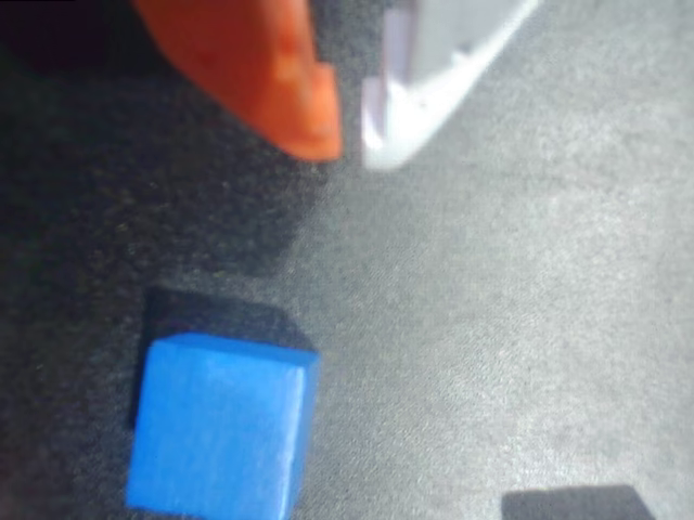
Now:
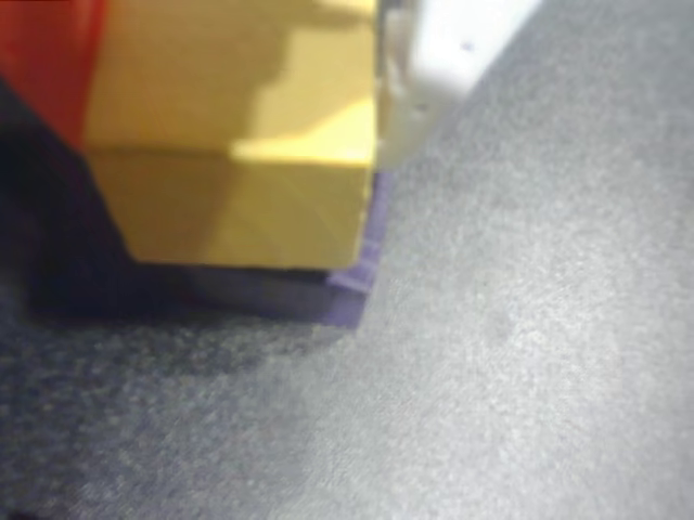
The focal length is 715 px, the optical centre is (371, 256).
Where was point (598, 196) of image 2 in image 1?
out of view
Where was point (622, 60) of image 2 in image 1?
out of view
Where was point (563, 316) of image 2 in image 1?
out of view
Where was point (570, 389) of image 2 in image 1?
out of view
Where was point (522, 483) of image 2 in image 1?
out of view
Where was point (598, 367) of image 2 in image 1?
out of view
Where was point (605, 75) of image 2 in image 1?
out of view
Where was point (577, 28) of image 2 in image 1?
out of view
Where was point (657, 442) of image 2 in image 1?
out of view
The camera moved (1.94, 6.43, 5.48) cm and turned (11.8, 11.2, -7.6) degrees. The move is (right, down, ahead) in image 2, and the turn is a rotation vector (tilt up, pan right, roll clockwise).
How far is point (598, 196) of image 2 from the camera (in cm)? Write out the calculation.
Match in image 1: out of view, so can't triangulate
Estimated depth ≈ 15.7 cm
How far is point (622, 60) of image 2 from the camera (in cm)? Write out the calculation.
Match in image 1: out of view, so can't triangulate
Estimated depth ≈ 17.0 cm
